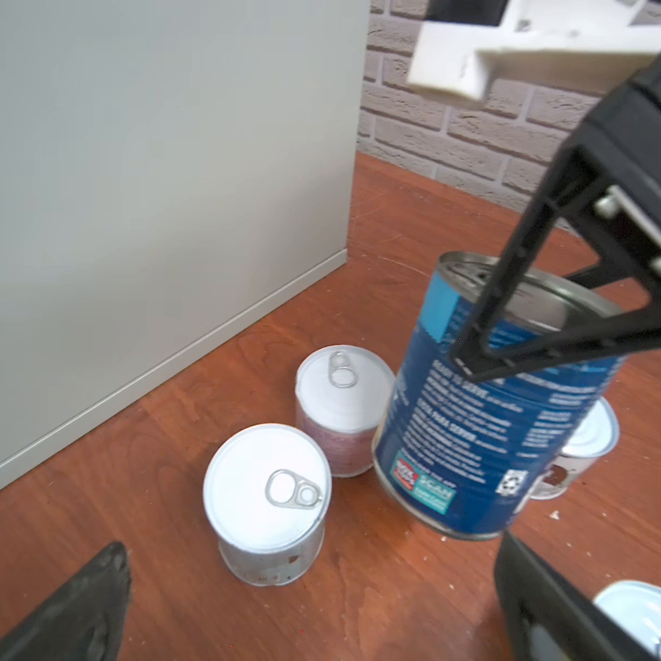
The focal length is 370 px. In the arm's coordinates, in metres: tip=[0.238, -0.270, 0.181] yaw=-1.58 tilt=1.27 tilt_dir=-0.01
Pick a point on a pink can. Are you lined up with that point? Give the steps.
Pink can: pixel (339, 394)
Where the gripper would land if lowered vertically: below the picture
Gap right in the picture ≈ 0.023 m
Gap up in the picture ≈ 0.136 m
Picture right, in the arm's axes = (cos(yaw), sin(yaw)) = (cos(-1.58), sin(-1.58)) = (-0.009, -1.000)
Picture up, in the arm's axes = (-sin(yaw), cos(yaw)) = (1.000, -0.009)
Move = gap right * picture right + gap up * picture up = 0.023 * (-0.009, -1.000) + 0.136 * (1.000, -0.009) = (0.136, -0.024) m
Target = tip + move = (0.238, -0.270) + (0.136, -0.024) = (0.374, -0.294) m
Length of the move = sqrt(0.136^2 + (-0.024)^2) = 0.138 m
Lined up (within 0.02 m)? 0.138 >= 0.02, so no
